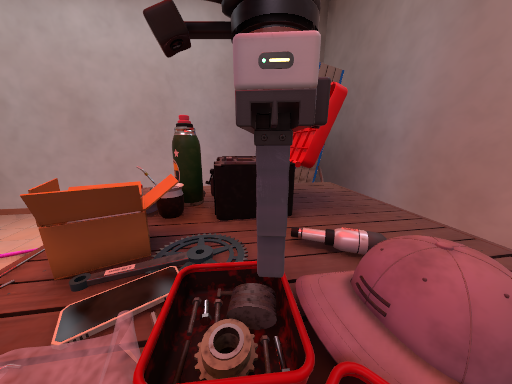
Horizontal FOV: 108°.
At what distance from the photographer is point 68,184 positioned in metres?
2.485

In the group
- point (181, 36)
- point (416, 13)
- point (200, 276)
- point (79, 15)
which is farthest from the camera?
point (79, 15)

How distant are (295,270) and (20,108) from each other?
3.573m

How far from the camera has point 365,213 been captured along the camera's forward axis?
0.589m

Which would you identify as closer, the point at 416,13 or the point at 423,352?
the point at 423,352

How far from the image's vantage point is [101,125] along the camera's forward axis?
7.812 ft

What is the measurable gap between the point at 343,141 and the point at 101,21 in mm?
3103

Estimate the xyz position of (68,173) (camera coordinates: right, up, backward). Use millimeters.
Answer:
(-2445, 241, -2453)

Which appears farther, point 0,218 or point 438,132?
point 0,218

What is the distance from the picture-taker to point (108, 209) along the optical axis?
30.4 cm

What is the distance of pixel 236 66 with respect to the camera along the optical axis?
0.104m

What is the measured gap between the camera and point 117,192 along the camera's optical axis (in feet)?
0.962

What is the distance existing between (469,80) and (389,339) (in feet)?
5.401

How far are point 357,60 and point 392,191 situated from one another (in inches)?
56.43

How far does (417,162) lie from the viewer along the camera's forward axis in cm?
140.9

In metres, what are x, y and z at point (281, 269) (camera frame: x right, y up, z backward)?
(0.023, -0.070, -0.169)

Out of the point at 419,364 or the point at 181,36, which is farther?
the point at 419,364

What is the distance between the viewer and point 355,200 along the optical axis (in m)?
0.723

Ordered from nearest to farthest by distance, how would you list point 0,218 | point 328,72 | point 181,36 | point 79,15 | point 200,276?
1. point 181,36
2. point 200,276
3. point 328,72
4. point 79,15
5. point 0,218

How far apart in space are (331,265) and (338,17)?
3085mm

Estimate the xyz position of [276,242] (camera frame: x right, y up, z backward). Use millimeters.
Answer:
(18, -44, -162)

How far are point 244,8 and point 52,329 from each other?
0.376 meters

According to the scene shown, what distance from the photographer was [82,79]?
2233 mm
